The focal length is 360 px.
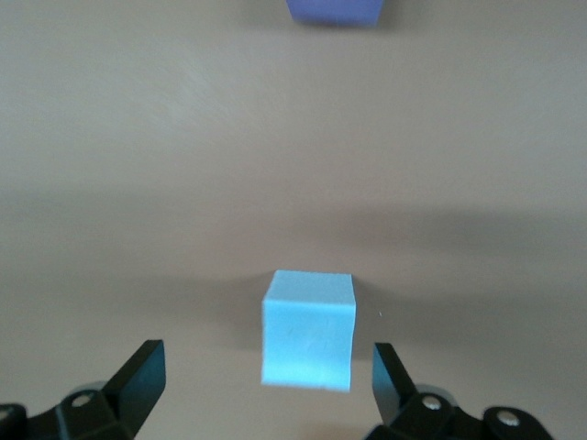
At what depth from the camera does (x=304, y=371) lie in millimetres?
226

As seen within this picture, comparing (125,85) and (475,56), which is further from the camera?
(125,85)

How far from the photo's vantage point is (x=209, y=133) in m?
0.266

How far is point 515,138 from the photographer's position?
0.248 m

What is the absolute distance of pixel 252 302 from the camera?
0.950 feet

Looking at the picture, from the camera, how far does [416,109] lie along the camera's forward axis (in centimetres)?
25.0

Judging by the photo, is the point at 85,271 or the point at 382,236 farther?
the point at 85,271

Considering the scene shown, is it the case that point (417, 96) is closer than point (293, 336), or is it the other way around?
point (293, 336)

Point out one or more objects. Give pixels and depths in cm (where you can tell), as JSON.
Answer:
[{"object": "purple block", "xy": [334, 12]}, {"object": "blue block", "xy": [308, 328], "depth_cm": 22.0}]

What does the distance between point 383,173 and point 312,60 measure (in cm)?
9.5

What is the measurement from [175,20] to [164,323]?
23.7 centimetres

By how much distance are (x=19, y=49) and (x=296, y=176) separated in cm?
22.9

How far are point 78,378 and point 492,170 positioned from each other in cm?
38.9

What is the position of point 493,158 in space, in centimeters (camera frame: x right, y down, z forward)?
(14.1, -4.5, 25.2)

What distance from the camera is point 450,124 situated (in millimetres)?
250

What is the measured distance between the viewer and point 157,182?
27.7 centimetres

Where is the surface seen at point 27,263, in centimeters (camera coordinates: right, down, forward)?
(-22.9, 3.6, 30.0)

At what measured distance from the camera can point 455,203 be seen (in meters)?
0.260
